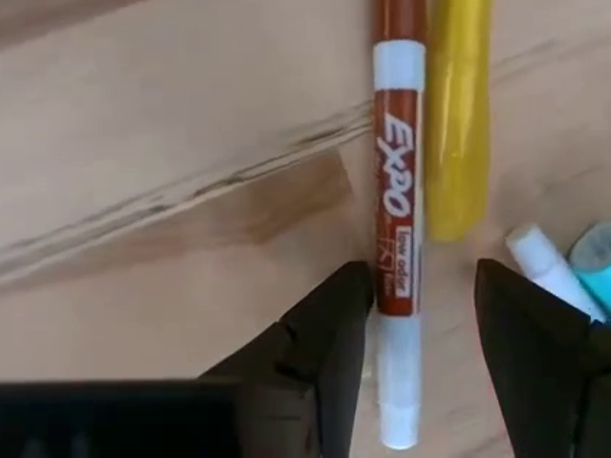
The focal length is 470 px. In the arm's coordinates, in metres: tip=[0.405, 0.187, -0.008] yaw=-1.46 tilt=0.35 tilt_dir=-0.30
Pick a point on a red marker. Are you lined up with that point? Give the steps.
Red marker: at (395, 198)
Spot straight below the gripper: (419, 279)
Gap right in the picture ~ -0.008 m
Gap up in the picture ~ 0.019 m
Picture right, in the arm's axes = (cos(yaw), sin(yaw)) = (cos(-1.46), sin(-1.46)) = (0.111, -0.994)
Picture up, in the arm's axes = (-sin(yaw), cos(yaw)) = (0.994, 0.111)
Move = gap right * picture right + gap up * picture up = -0.008 * (0.111, -0.994) + 0.019 * (0.994, 0.111) = (0.018, 0.010) m
Target = tip + move = (0.405, 0.187) + (0.018, 0.010) = (0.423, 0.197) m
Length of the move = sqrt(0.018**2 + 0.010**2) = 0.021 m
Lined up (within 0.02 m)? 0.021 >= 0.02, so no
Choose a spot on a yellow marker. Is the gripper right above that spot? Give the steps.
Yellow marker: at (460, 83)
Spot straight below the gripper: (419, 279)
Gap right in the picture ~ 0.006 m
Gap up in the picture ~ 0.043 m
Picture right, in the arm's axes = (cos(yaw), sin(yaw)) = (cos(-1.46), sin(-1.46)) = (0.111, -0.994)
Picture up, in the arm's axes = (-sin(yaw), cos(yaw)) = (0.994, 0.111)
Move = gap right * picture right + gap up * picture up = 0.006 * (0.111, -0.994) + 0.043 * (0.994, 0.111) = (0.043, -0.001) m
Target = tip + move = (0.405, 0.187) + (0.043, -0.001) = (0.448, 0.186) m
Length of the move = sqrt(0.043**2 + (-0.001)**2) = 0.043 m
Lined up (within 0.02 m)? 0.043 >= 0.02, so no
